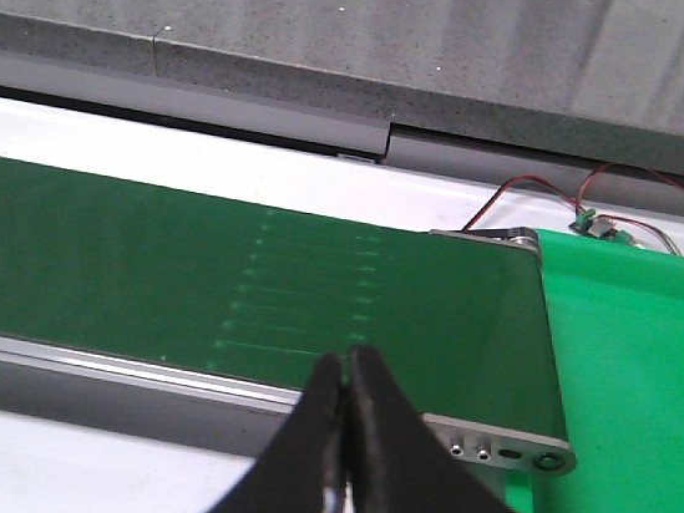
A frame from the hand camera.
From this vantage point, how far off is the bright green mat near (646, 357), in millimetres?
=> The depth is 448 millimetres.
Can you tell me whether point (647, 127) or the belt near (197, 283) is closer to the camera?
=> The belt near (197, 283) is nearer the lens.
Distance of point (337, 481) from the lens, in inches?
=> Its depth is about 2.9 inches.
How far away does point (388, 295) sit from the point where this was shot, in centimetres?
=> Roughly 37.6 centimetres from the viewpoint.
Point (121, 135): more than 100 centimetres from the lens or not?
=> No
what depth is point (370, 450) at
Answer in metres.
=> Depth: 0.082 metres.
